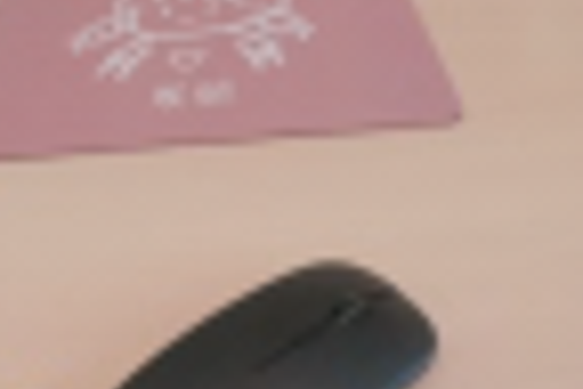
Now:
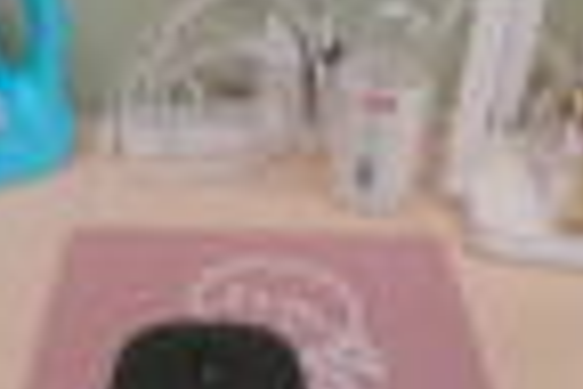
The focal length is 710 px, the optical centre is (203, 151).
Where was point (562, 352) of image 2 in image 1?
[513, 16]
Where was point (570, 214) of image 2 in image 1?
out of view
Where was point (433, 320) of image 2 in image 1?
out of view
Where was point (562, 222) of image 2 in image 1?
out of view
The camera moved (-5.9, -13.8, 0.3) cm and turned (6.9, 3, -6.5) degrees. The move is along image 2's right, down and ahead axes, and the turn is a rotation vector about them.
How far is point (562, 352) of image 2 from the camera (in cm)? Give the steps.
In image 1: (513, 16)
Lens distortion: too large to triangulate
Depth: about 39.0 cm
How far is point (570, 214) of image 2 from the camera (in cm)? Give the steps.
In image 1: out of view, so can't triangulate
Depth: about 42.3 cm
